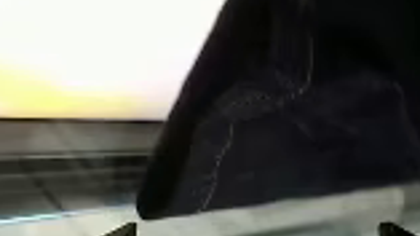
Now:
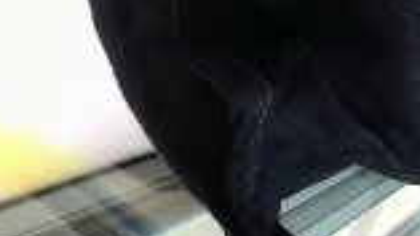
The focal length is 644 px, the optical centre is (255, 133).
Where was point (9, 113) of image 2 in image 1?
[152, 36]
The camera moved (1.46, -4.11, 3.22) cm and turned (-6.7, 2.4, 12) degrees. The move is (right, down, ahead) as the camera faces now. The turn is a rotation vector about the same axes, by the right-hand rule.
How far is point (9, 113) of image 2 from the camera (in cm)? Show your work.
Match in image 1: (152, 36)
Lens distortion: small
Without the rotation = (152, 36) rotated by (6.7, -2.4, -12) degrees = (95, -16)
Shift in y = -16 - 113 = -129 px
Pixels from centre = -16 - 133 = -149 px
Depth = (focal length × move down - pixels from centre × move ahead) / shift = (644 × (-4.11) - (-149) × 3.22) / (-129) = (-2646.84 - (-479.78)) / (-129) = -2167.06 / (-129) = 16.8 cm
